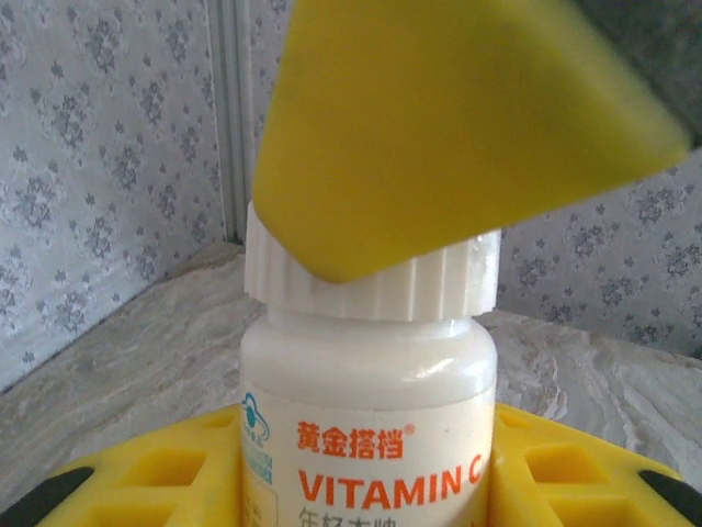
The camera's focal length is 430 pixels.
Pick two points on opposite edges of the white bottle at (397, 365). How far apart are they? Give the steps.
Actual size ≈ 4.0 cm
Opposite edges: (240, 364), (496, 367)
Apparent size = √((496 - 240)² + (367 - 364)²) = 256 px
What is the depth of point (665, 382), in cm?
49.7
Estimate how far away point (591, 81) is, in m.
0.026
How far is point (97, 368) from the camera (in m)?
0.450
